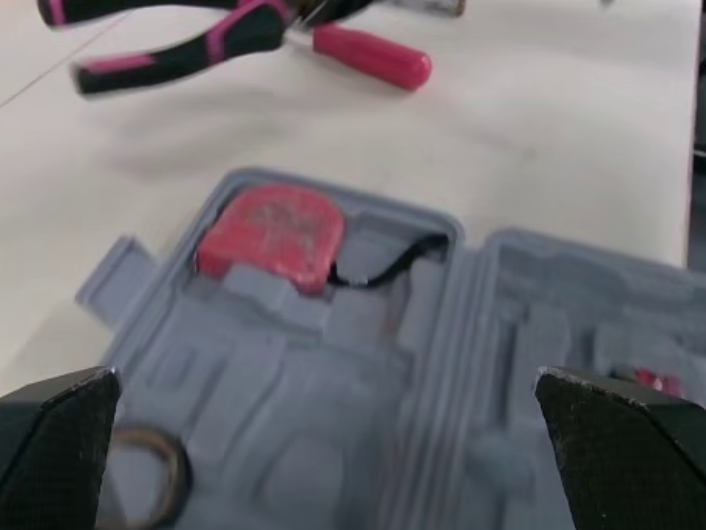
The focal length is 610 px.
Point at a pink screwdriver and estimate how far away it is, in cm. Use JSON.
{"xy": [376, 54], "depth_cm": 38.9}
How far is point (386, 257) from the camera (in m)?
0.289
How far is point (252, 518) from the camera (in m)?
0.204
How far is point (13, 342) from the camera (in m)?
0.254
